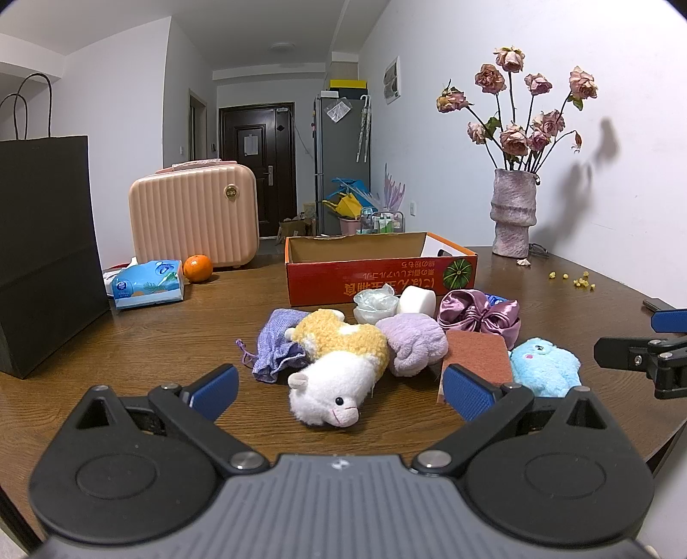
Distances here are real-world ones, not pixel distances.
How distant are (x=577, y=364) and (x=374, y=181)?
301.7 centimetres

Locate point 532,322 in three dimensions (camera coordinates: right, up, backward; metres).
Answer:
(0.292, -0.053, -0.429)

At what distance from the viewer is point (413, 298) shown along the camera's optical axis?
390 mm

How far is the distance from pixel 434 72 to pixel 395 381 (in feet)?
6.050

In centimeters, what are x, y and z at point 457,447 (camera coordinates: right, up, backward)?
(2.6, -3.7, -6.4)

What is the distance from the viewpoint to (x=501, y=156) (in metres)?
1.107

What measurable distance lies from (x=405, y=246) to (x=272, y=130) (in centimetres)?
455.6

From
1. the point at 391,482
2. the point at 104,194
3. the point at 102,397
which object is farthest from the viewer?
the point at 104,194

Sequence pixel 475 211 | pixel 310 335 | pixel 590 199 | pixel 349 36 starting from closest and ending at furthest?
pixel 310 335 → pixel 590 199 → pixel 475 211 → pixel 349 36

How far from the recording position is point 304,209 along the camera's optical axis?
495.2 cm

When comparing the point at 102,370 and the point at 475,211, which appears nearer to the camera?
the point at 102,370

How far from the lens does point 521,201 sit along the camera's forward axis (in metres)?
0.729

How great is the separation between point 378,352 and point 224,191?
53.0 cm

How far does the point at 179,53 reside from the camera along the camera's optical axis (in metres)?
2.328

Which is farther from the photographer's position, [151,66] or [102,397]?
[151,66]

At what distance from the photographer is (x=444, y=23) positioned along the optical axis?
124.2 cm

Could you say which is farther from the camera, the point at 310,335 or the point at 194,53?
the point at 194,53

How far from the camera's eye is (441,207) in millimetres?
1718

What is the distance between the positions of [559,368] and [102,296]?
2.261ft

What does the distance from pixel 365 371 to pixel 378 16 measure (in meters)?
3.304

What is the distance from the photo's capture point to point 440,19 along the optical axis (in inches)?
49.73

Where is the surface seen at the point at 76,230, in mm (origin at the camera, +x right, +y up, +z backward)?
(-438, 95, -389)

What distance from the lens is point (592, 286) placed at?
0.553 meters
